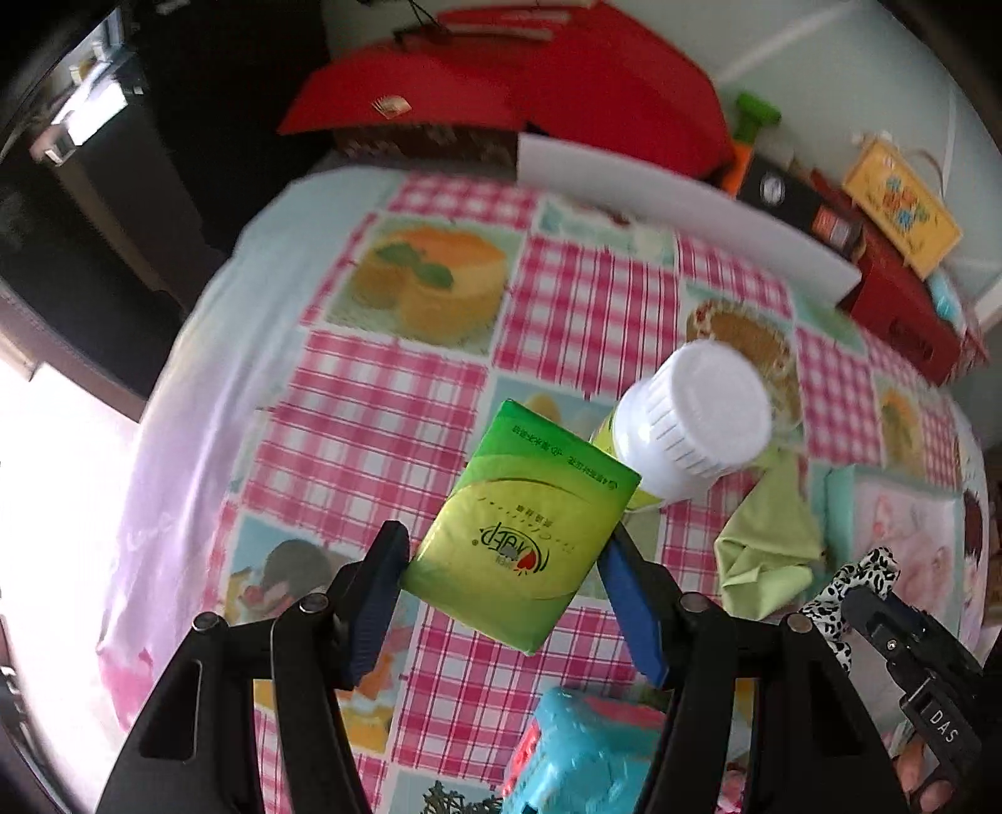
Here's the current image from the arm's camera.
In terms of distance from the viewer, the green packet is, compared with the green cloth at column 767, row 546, closer.
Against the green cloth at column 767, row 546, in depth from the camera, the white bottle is closer.
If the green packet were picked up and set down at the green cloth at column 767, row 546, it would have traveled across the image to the right.
